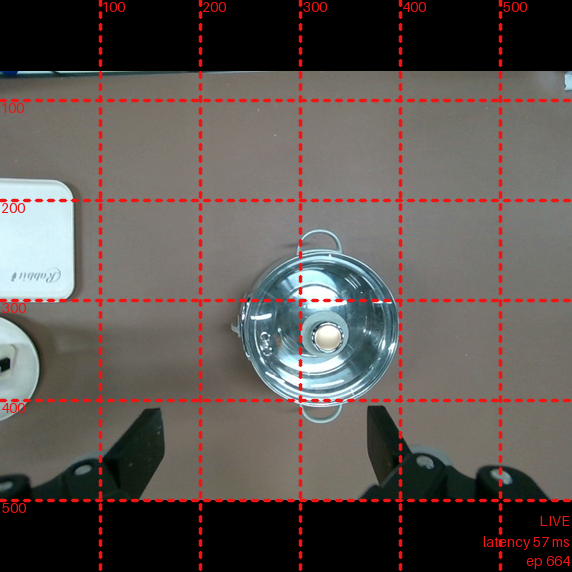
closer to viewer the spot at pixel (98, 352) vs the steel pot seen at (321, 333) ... the steel pot seen at (321, 333)
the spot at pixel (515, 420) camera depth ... 0.696m
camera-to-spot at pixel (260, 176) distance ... 0.645m
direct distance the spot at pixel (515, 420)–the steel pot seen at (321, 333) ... 0.508m
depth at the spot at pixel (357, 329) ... 0.608m
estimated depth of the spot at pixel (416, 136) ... 0.657m
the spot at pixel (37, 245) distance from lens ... 0.625m
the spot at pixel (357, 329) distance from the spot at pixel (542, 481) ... 0.523m
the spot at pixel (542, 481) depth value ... 0.705m
